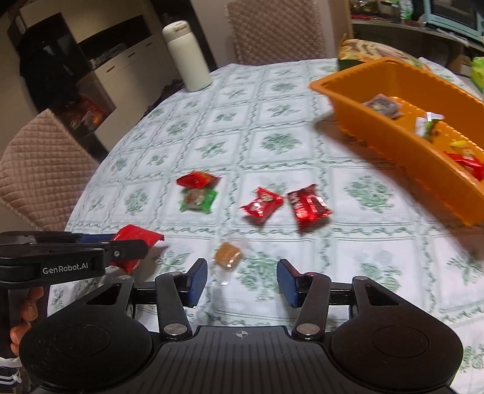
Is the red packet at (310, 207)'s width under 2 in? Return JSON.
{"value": true}
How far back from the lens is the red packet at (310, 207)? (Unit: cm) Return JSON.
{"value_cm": 20.1}
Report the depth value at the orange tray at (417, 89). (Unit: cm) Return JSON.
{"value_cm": 24.2}
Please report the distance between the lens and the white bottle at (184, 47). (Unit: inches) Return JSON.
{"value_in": 15.9}
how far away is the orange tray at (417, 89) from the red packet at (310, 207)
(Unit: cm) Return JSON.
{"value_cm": 29.4}
